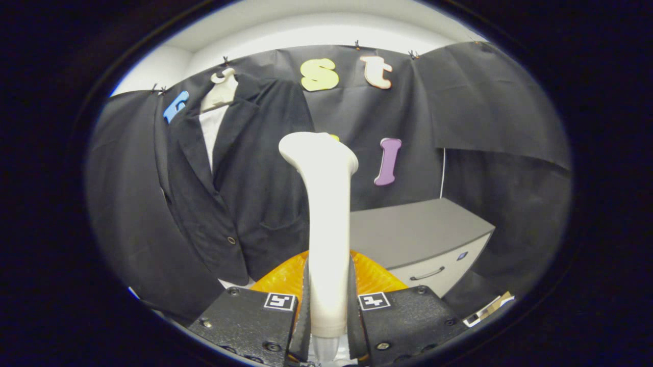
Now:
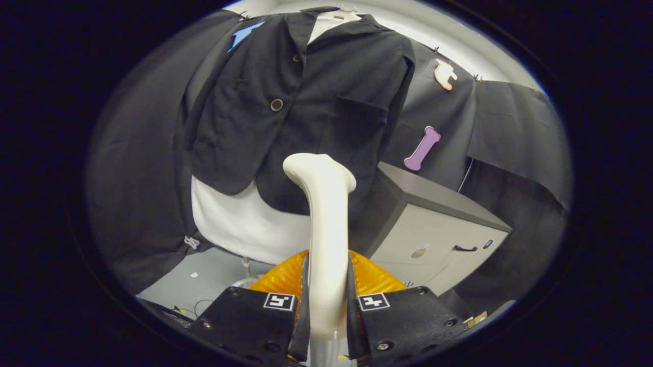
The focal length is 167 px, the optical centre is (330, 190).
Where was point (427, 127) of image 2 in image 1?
[383, 141]
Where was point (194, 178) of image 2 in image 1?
[218, 279]
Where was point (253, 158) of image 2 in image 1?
[242, 270]
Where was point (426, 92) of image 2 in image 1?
[366, 103]
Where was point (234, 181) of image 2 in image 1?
[239, 279]
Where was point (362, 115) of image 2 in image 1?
[283, 231]
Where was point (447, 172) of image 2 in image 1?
[423, 171]
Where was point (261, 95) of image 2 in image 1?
[218, 234]
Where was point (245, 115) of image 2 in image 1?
[219, 247]
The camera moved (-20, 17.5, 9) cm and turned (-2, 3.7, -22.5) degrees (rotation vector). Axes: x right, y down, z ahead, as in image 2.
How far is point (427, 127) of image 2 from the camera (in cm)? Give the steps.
In image 1: (383, 141)
Lens distortion: too large to triangulate
Depth by eye ~ 72.1 cm
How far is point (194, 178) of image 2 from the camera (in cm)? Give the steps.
In image 1: (218, 279)
Lens distortion: too large to triangulate
Depth by eye ~ 25.3 cm
